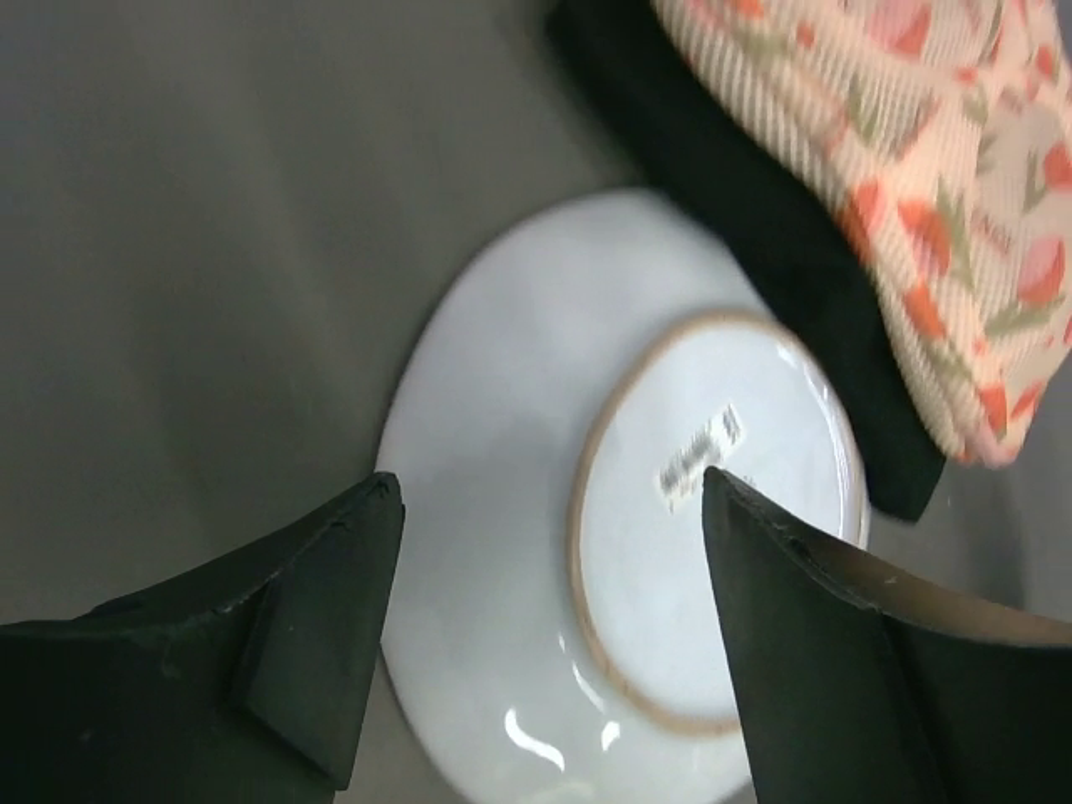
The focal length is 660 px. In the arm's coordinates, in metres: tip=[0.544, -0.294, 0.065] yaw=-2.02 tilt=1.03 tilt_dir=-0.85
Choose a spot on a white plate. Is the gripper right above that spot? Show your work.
White plate: pixel (486, 553)
Going straight down, the gripper lands at: (478, 478)
Error right in the image ≈ 0.003 m
Error up in the image ≈ -0.022 m
Image right, in the arm's axes = (cos(yaw), sin(yaw)) = (cos(-2.02), sin(-2.02)) = (-0.434, -0.901)
Image up, in the arm's axes = (-sin(yaw), cos(yaw)) = (0.901, -0.434)
Move = error right · image right + error up · image up = 0.003 · (-0.434, -0.901) + (-0.022) · (0.901, -0.434) = (-0.021, 0.007) m
New position = tip + move = (0.544, -0.294) + (-0.021, 0.007) = (0.523, -0.287) m
Distance to move = √((-0.021)² + 0.007²) = 0.022 m
Lined up (within 0.02 m)? 0.022 ≥ 0.02, so no
